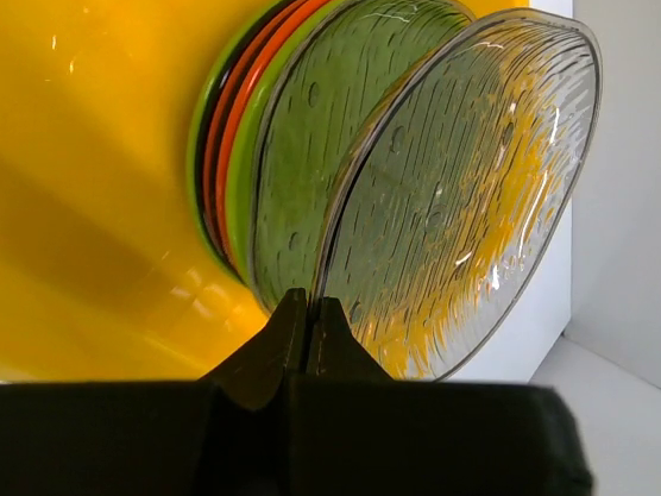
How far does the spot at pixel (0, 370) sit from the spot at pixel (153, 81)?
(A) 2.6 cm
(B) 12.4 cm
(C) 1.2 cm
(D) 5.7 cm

(B)

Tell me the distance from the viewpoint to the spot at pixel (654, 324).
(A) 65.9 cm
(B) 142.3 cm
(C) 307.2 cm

(A)

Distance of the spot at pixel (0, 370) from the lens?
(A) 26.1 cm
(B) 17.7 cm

(B)

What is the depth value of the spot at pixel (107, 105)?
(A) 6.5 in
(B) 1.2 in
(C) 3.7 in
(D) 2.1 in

(A)

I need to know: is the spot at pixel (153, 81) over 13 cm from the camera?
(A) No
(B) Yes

(B)

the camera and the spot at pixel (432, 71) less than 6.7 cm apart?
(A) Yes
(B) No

(B)

